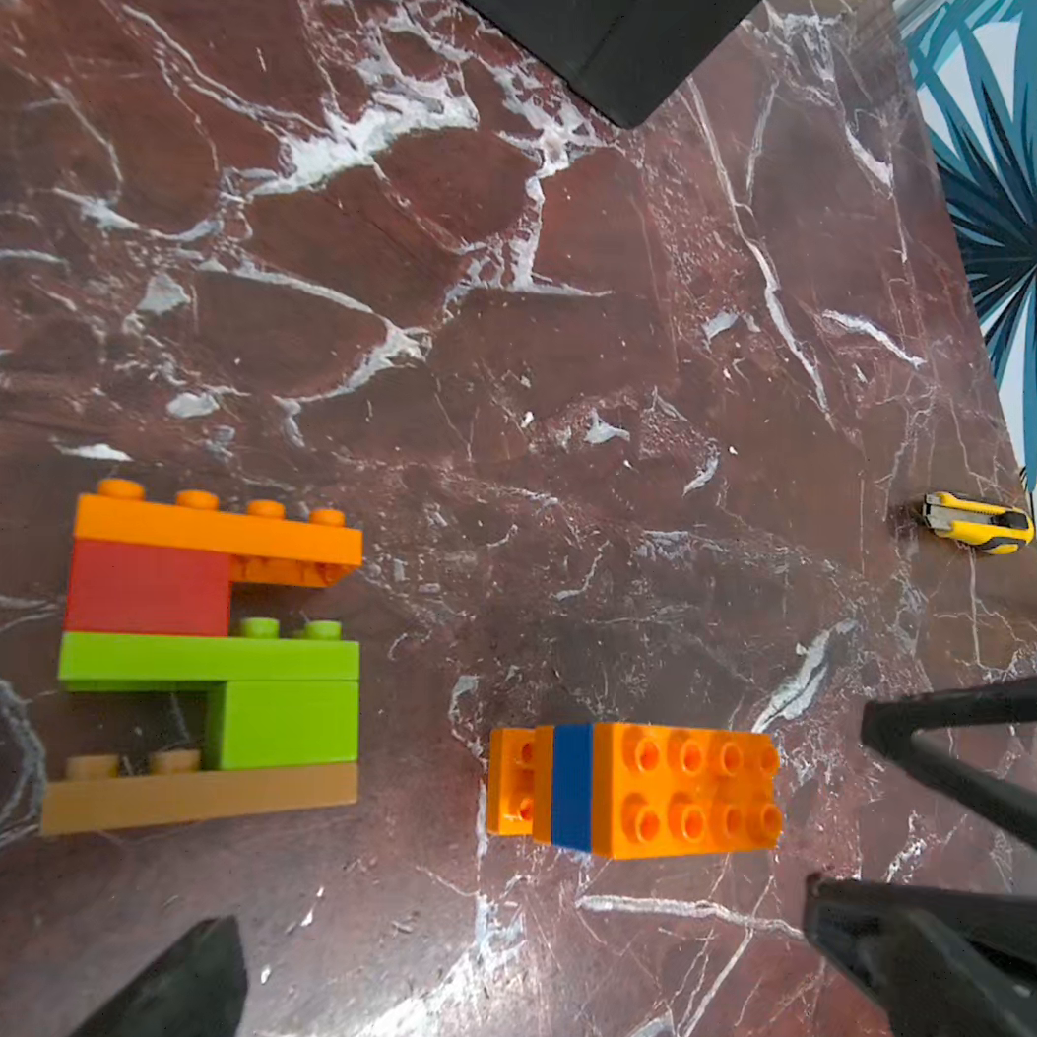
A ruler laid along the five-shaped lego build near [612, 789] would read about 9 cm.
From the viewpoint of this photo, the five-shaped lego build near [612, 789] is 17 cm away.
The five-shaped lego build near [612, 789] lies at a distance from the orange brick near [678, 785] of about 2 cm.
The z-distance from the camera to the orange brick near [678, 785] is 18 cm.
